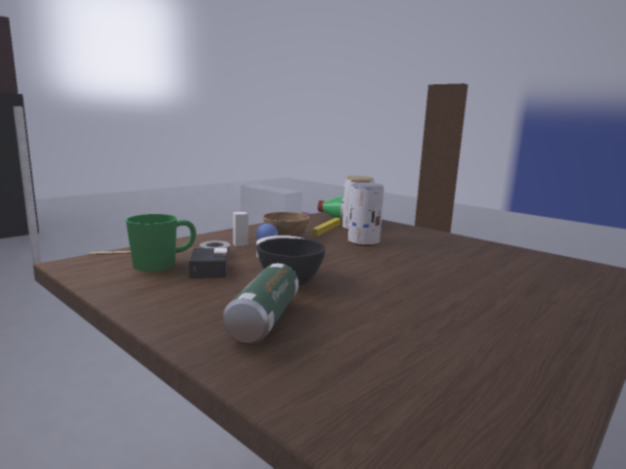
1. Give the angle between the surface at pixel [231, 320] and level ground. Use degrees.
about 90°
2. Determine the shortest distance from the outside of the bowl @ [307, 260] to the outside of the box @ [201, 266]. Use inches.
about 2.0 in
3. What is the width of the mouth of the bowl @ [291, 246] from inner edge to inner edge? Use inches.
about 3.9 in
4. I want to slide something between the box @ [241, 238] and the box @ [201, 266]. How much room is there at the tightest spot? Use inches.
about 4.1 in
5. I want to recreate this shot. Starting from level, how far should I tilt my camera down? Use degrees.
about 14°
